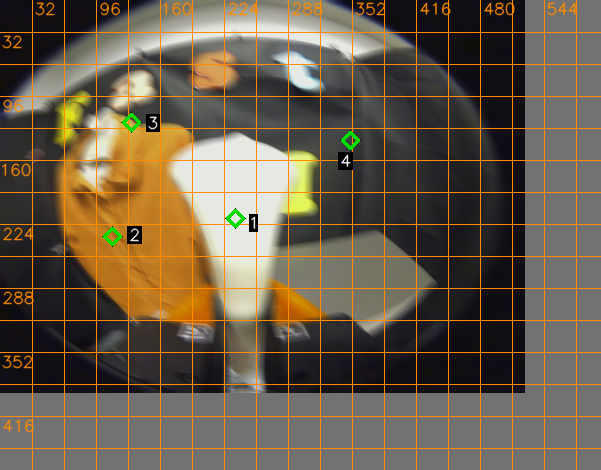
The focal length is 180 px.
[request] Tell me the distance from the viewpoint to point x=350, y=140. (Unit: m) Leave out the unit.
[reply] 0.753
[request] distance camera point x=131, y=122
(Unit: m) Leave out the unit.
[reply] 0.254
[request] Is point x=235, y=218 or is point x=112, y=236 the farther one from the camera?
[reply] point x=112, y=236
